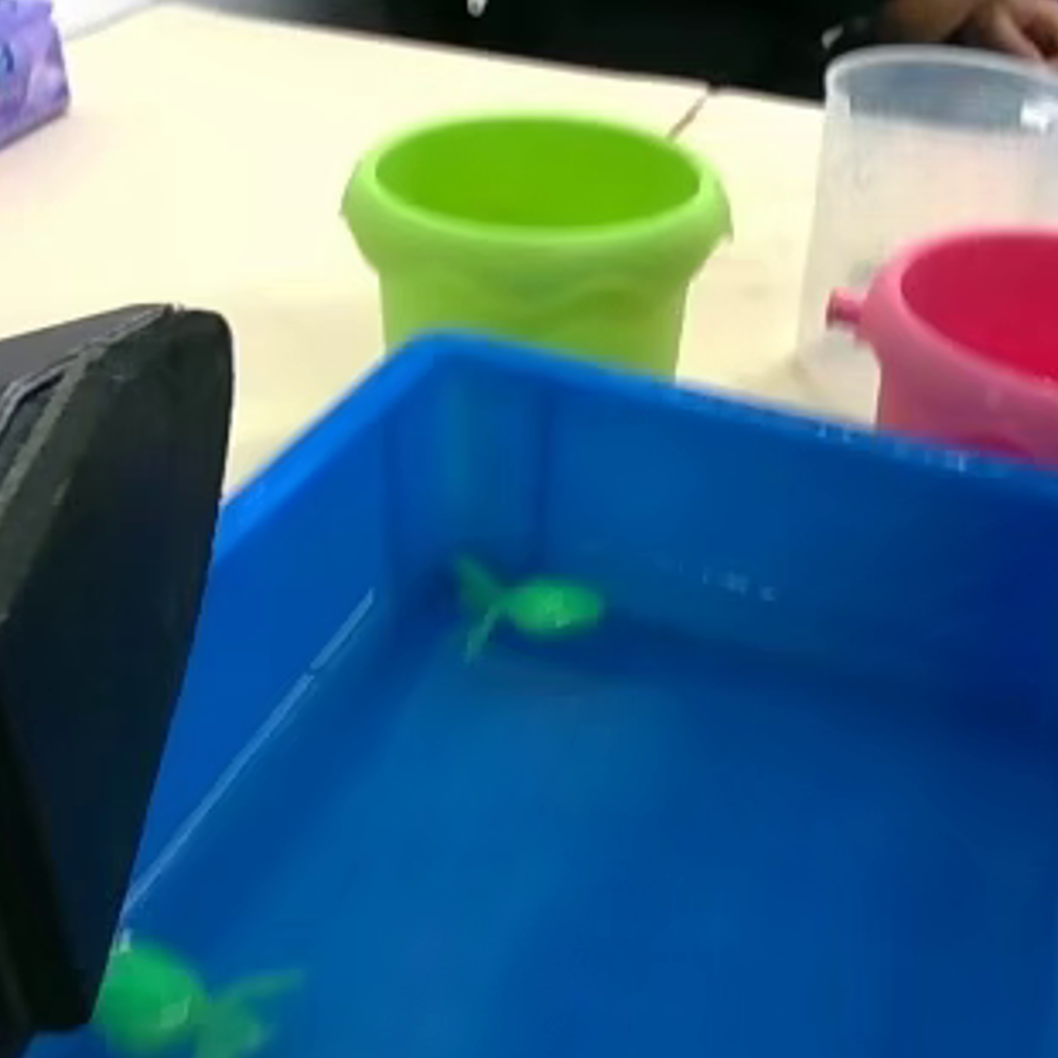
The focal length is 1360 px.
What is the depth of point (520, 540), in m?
0.359
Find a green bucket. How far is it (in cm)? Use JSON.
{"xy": [486, 237], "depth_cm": 37.9}
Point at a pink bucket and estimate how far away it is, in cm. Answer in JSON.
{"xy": [1018, 302], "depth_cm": 41.2}
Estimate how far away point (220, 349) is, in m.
0.097
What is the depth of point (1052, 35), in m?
1.166
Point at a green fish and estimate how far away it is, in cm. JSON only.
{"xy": [547, 609], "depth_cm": 35.7}
